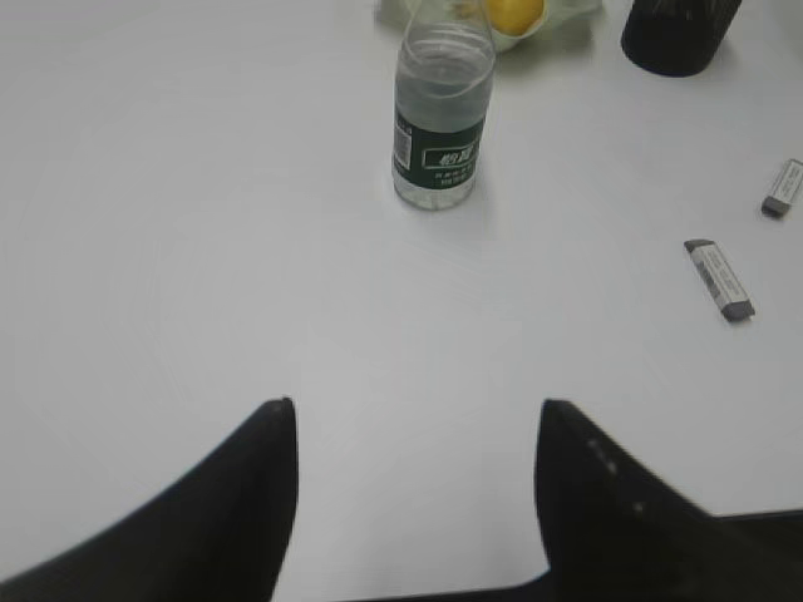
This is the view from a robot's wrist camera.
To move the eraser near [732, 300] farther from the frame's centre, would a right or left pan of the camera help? Left
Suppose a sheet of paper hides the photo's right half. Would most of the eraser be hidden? Yes
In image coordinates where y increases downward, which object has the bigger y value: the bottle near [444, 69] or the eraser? The eraser
